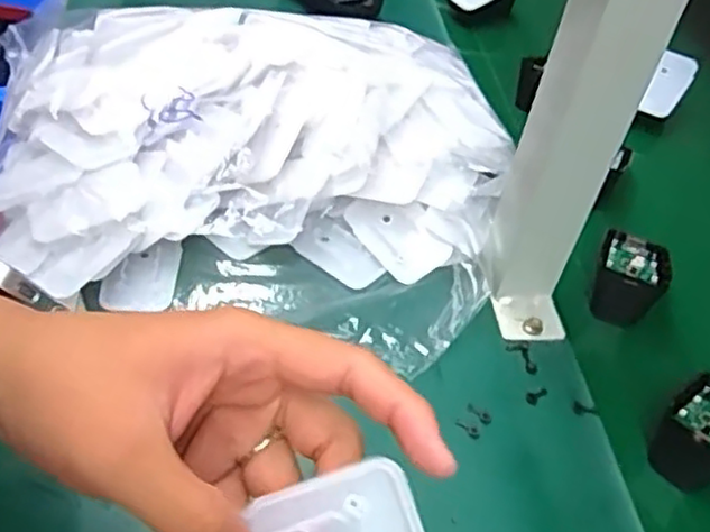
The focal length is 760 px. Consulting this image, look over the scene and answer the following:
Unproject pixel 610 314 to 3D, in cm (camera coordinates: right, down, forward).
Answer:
(16.6, 3.2, 49.9)

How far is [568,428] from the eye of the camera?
42.1 cm

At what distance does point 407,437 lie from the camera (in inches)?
9.23

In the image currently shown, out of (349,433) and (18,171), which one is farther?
(18,171)

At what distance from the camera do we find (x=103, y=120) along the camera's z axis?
47.9 cm

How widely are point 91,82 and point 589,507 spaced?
1.295 feet

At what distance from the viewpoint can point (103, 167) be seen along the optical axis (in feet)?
1.493

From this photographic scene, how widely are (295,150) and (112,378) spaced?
0.302 meters

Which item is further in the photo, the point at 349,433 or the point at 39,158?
the point at 39,158

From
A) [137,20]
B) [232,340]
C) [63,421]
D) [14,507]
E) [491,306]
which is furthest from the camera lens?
[137,20]

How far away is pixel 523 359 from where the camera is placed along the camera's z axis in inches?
17.73

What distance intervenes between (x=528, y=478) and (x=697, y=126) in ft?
1.311

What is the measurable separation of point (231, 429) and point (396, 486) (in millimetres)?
68

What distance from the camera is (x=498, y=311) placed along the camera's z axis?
0.472 meters

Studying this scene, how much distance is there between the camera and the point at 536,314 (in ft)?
1.552

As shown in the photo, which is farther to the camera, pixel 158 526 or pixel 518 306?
pixel 518 306

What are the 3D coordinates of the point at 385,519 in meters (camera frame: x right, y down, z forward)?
(0.009, 0.076, 0.228)

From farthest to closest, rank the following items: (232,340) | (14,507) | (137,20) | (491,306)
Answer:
(137,20) > (491,306) > (14,507) > (232,340)

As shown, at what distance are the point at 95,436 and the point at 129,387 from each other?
0.058 feet

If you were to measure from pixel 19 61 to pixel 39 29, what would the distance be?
1.11 inches

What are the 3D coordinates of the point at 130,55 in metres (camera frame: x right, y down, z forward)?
(-0.151, -0.142, 0.507)

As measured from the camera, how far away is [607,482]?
0.400m

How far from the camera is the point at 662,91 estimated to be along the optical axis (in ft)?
2.105
